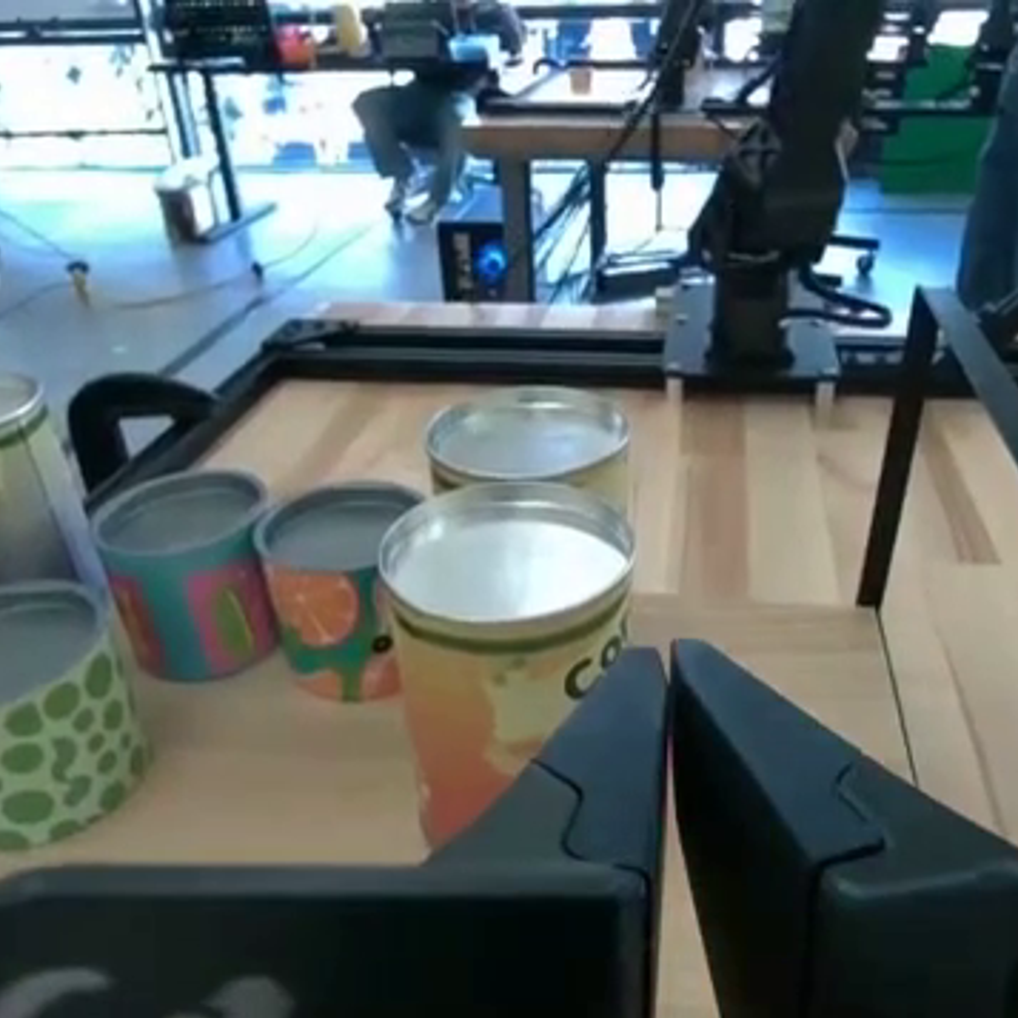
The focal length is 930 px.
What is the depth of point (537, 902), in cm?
3.5
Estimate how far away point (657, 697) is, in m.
0.088
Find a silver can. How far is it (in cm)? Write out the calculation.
Pixel: (537, 432)
Edge pixels: (429, 431), (625, 455)
Apparent span = √((625 - 429)² + (455 - 431)²) = 197 px
Actual span ≈ 6.6 cm
Depth = focal length · actual span / apparent span = 930 · 6.6 / 197 = 31.2 cm
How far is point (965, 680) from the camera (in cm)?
40.7
